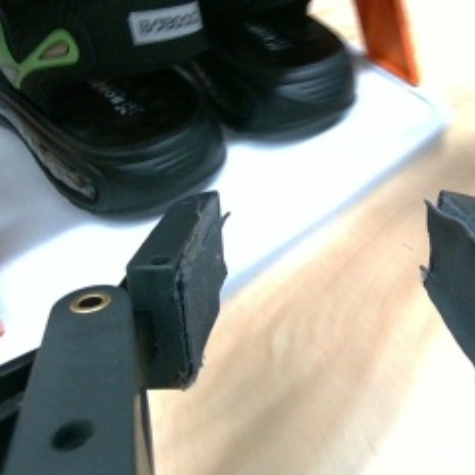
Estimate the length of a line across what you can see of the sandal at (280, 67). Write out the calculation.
True size ≈ 7.5 cm
Edge pixels: (192, 67), (351, 67)
Size in pixels = 351 - 192 = 159 px
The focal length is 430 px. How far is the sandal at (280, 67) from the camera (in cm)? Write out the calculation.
Distance = focal length · true size / size in pixels = 430 · 7.5 / 159 = 20.3 cm
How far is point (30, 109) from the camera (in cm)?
16.5
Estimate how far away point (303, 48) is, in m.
0.204
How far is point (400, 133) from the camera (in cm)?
22.8
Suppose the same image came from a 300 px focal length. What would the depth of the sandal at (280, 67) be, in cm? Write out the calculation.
Distance = focal length · true size / size in pixels = 300 · 7.5 / 159 = 14.2 cm
